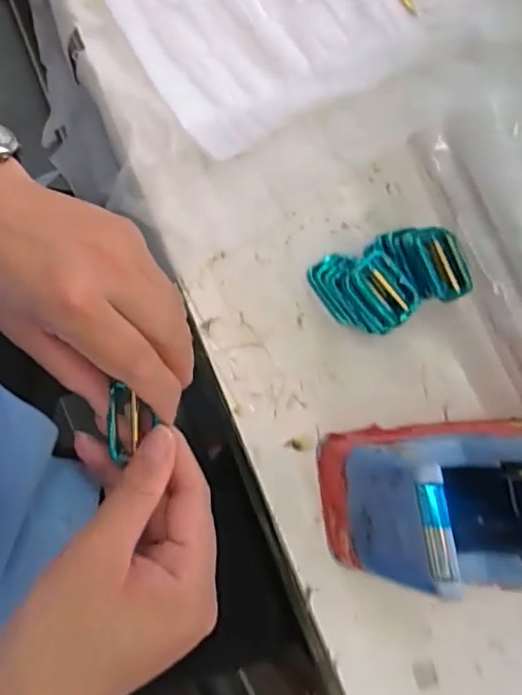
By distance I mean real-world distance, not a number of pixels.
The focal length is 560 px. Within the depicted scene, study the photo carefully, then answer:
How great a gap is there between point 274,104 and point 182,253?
126 millimetres

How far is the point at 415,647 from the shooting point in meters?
0.396

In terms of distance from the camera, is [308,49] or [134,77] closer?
[134,77]

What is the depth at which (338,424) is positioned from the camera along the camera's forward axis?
39.4 cm

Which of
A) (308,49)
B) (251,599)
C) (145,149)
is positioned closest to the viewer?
(145,149)

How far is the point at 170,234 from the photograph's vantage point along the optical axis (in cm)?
37.1

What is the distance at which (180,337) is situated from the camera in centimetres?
29.3

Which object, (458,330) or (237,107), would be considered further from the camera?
(458,330)

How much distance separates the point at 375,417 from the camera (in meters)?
0.403

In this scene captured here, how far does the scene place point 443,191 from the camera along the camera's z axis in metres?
0.411

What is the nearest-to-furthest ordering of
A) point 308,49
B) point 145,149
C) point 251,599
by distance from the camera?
point 145,149 < point 308,49 < point 251,599

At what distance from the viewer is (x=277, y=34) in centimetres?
39.6

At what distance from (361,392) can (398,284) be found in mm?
74

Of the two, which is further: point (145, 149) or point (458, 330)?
point (458, 330)

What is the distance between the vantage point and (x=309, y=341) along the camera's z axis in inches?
15.54

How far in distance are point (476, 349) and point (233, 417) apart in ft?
0.547

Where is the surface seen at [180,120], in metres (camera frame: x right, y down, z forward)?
(-0.055, -0.159, 0.364)

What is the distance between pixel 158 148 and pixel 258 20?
0.134m

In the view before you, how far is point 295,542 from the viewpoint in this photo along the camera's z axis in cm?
38.2

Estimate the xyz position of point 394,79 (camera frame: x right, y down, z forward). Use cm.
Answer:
(9.3, -19.5, 39.9)

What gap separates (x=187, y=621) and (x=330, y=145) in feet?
0.978

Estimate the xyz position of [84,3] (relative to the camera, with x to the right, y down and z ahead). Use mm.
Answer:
(-132, -264, 369)

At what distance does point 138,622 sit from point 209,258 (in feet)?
0.676
